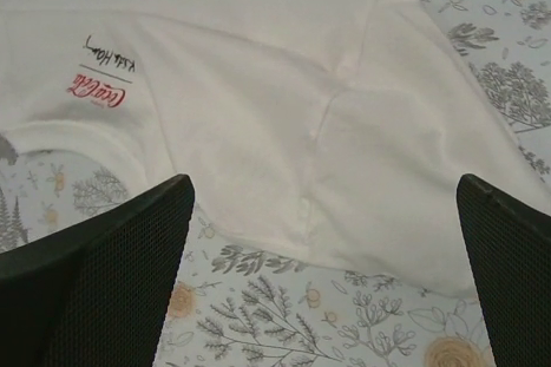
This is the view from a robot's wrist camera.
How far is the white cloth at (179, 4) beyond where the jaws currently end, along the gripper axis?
9.9 inches forward.
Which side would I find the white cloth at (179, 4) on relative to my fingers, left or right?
Left.
